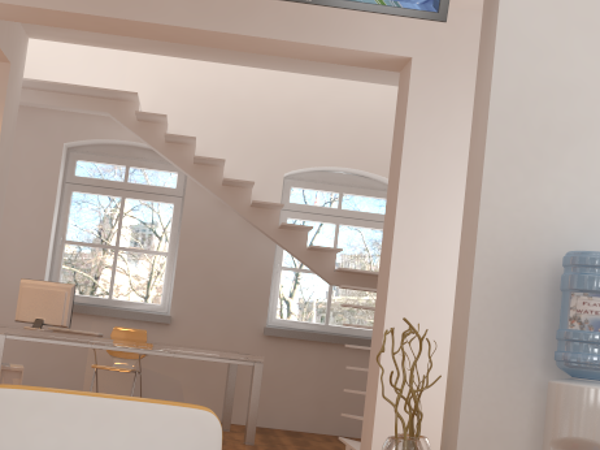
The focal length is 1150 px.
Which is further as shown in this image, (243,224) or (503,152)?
(243,224)

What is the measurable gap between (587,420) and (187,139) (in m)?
6.47

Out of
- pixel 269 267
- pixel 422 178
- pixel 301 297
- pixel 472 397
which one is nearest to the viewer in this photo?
pixel 472 397

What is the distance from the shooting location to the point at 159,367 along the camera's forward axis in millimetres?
11685

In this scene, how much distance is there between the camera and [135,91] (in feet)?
39.0

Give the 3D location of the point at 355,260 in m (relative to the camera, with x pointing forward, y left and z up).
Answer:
(14.08, -0.67, -0.43)

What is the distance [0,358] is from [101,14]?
305 centimetres

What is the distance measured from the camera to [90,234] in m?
13.8

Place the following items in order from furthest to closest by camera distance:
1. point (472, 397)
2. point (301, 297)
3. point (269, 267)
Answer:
1. point (301, 297)
2. point (269, 267)
3. point (472, 397)

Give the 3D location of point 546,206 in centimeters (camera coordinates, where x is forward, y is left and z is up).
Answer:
(560, -119, 9)

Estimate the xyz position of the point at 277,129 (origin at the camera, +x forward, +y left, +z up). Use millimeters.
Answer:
(11995, 238, 998)

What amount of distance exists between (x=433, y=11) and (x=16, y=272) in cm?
718

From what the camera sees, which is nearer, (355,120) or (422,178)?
(422,178)

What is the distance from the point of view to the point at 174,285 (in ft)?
38.6

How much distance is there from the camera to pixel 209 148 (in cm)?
1191

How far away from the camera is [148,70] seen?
1193 centimetres

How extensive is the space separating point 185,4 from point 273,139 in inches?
160

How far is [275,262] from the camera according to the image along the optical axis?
1221cm

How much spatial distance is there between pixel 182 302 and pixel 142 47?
2742 mm

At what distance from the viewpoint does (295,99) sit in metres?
12.0

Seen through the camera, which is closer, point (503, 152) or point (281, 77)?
point (503, 152)

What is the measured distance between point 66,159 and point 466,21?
5.43 m

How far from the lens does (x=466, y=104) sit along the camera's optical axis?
26.7 ft
